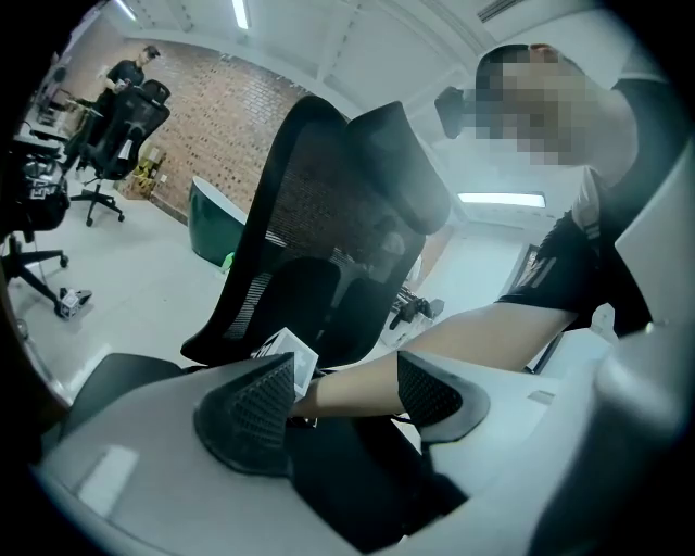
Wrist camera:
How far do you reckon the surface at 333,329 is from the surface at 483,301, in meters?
Around 2.658 meters
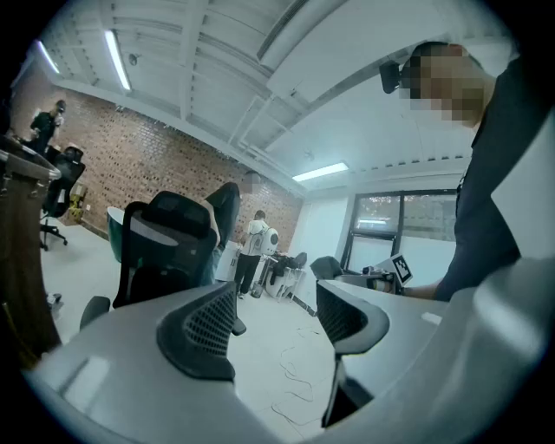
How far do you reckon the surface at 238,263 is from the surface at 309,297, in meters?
Around 1.622 meters
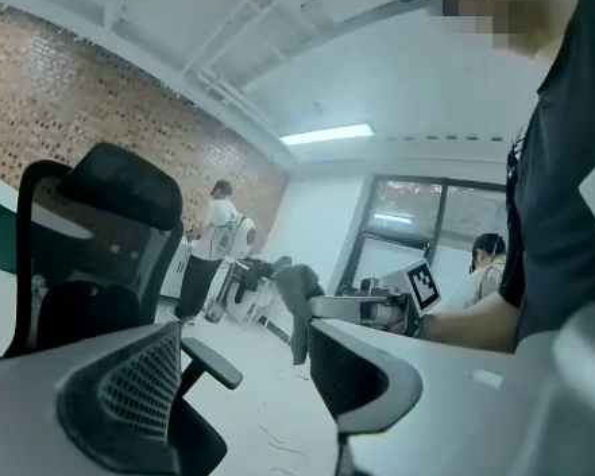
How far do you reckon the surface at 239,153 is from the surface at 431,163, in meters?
Around 2.710 meters
